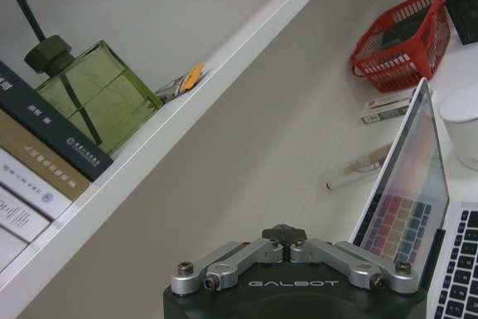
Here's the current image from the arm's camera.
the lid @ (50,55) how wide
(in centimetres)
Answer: 4.0 cm
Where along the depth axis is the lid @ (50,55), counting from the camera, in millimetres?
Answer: 308 mm
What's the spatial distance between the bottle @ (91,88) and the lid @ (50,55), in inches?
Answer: 1.7 in
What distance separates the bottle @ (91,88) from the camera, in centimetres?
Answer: 32.4 cm
